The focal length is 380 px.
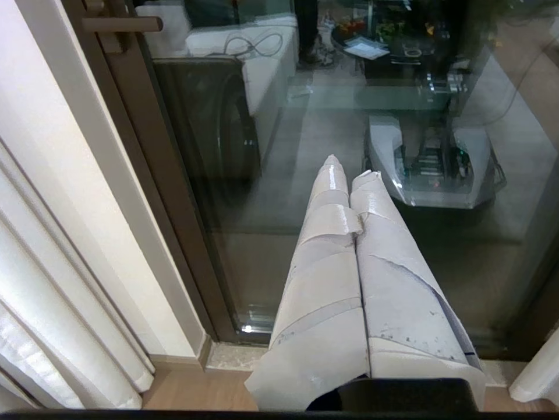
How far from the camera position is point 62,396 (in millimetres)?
829

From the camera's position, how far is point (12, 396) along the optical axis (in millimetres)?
823

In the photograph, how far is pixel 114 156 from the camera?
63.2cm

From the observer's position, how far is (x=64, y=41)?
19.87 inches

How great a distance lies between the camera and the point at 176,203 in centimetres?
76.1

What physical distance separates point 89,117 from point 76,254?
0.304 m

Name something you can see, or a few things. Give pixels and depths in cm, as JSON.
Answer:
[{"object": "door handle", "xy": [116, 24], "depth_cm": 49.7}]

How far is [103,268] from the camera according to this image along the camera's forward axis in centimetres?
79.2

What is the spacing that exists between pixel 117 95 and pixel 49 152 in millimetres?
127

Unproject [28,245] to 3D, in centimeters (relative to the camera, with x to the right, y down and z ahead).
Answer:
(-39.7, 5.7, 64.0)

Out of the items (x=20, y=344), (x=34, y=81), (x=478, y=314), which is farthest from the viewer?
(x=478, y=314)

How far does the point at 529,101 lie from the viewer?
1.821 ft

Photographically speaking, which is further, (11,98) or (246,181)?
(246,181)

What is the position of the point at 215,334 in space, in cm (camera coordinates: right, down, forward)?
(-19.1, 37.5, 116.1)

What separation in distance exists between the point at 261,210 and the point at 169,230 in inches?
7.69

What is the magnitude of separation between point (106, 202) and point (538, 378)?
1038 millimetres

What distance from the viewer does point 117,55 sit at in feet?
1.795

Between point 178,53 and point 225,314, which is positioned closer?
point 178,53
